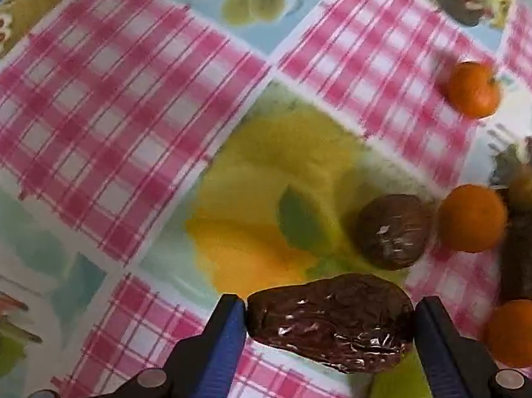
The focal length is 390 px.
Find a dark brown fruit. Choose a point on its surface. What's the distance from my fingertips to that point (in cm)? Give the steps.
Where the fingertips would meet: pixel (324, 301), depth ≈ 13.1 cm
Dark brown fruit: pixel (395, 224), depth ≈ 16.9 cm
Forward = object depth − fingertip depth = 16.9 − 13.1 = 3.8 cm
Right of the fingertips ≈ 3.1 cm
Down from the fingertips ≈ -2.4 cm
Distance = √(forward² + right² + down²) = √(3.8² + 3.1² + (-2.4)²) = 5.5 cm
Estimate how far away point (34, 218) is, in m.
0.136
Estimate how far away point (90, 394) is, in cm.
12.8
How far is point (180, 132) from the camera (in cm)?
17.0
